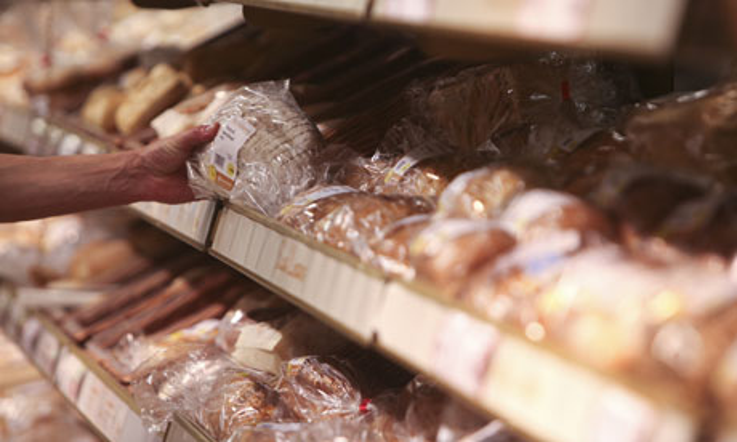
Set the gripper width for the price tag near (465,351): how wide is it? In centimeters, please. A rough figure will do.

That'd be about 7 centimeters.

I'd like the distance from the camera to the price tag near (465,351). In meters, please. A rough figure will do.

It's 1.06 meters away.

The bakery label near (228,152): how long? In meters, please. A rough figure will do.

Estimated 0.08 meters.

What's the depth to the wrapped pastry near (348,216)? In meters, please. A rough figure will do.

Its depth is about 1.28 meters.

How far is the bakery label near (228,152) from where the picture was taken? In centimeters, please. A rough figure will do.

Depth: 144 centimeters.

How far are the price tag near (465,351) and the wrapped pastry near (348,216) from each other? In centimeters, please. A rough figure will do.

Estimated: 27 centimeters.

